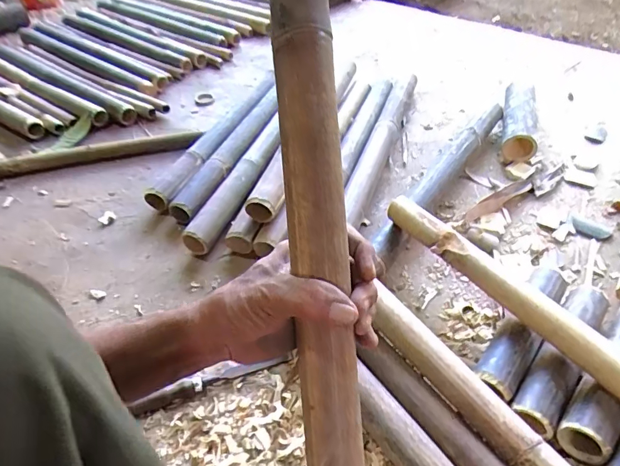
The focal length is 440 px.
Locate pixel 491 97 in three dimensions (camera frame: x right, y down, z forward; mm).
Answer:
(487, -363, 1189)

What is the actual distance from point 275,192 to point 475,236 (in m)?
0.374

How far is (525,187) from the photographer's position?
0.899 meters

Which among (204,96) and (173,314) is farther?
(204,96)

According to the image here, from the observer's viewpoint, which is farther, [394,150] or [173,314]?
[394,150]

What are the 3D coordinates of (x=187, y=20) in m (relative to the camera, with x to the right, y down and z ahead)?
(-0.421, -0.728, 1.516)

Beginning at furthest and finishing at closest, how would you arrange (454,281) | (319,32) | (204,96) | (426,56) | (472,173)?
(426,56) > (204,96) > (472,173) > (454,281) > (319,32)

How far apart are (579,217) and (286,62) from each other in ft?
2.487

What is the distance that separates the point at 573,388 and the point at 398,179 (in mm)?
516

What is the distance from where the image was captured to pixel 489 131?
1.015 metres

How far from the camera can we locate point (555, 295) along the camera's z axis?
0.681 m

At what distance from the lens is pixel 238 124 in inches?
40.08

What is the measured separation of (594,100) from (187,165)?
105.3 centimetres

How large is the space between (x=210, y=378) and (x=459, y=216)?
0.541 meters

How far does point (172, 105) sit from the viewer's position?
1.144 m

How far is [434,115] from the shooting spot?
113.1cm

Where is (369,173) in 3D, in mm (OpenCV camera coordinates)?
(124, -123, 916)

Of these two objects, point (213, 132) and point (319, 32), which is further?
point (213, 132)

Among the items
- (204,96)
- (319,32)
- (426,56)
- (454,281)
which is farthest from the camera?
(426,56)

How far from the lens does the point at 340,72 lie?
1.130 meters

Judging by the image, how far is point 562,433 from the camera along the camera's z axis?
1.785 feet

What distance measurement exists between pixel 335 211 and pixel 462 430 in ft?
1.199

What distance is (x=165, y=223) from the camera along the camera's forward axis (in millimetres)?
856
